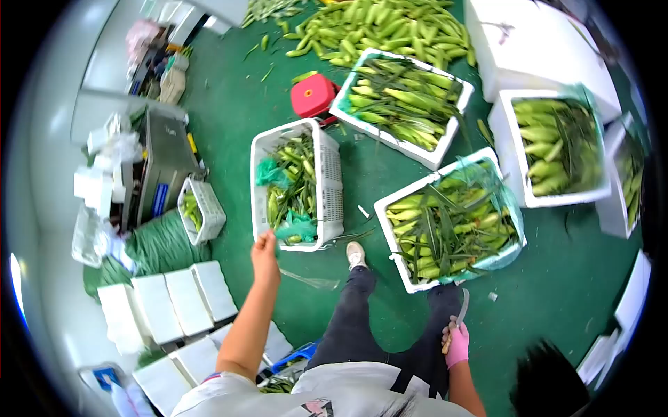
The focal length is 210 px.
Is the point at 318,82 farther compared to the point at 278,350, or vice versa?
the point at 278,350

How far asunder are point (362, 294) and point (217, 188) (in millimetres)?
1877

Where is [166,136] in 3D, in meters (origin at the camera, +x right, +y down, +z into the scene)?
(-1.931, -0.804, 1.865)

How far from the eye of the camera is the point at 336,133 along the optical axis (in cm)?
137.9

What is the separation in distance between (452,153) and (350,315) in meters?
1.04

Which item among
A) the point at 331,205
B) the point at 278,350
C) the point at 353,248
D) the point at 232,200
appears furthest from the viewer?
the point at 232,200

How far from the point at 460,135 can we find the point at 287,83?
55.49 inches

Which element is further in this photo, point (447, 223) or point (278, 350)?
point (278, 350)

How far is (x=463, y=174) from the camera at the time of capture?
0.74 metres

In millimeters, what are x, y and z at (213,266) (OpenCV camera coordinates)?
(-1239, 649, 1957)

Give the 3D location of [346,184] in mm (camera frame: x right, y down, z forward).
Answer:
(97, -132, 1345)

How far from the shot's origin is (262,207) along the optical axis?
1295mm

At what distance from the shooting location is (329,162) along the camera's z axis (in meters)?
1.16

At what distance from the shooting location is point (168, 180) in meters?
1.78

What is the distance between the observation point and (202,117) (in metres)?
2.28

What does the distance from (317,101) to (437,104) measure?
65.7 centimetres

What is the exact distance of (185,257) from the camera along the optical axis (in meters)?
1.87

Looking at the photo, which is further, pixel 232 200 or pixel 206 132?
pixel 206 132

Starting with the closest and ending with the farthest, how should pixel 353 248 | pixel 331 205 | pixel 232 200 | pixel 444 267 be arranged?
1. pixel 444 267
2. pixel 331 205
3. pixel 353 248
4. pixel 232 200

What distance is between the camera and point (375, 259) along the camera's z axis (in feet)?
4.08

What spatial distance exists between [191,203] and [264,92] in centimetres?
133.9

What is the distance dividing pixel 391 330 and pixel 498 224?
95.4 centimetres

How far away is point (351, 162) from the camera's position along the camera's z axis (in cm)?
133.9
